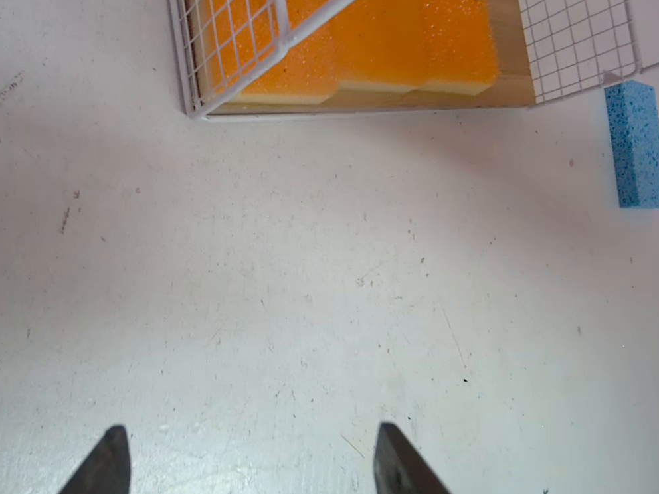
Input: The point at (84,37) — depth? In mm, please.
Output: 172 mm.
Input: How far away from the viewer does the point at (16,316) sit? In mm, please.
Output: 156 mm.
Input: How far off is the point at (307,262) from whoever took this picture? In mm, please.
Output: 246 mm.
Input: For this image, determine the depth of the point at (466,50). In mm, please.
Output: 289 mm.
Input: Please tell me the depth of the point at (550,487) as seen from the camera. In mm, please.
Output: 382 mm.
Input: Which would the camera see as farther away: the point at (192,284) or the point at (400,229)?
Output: The point at (400,229).
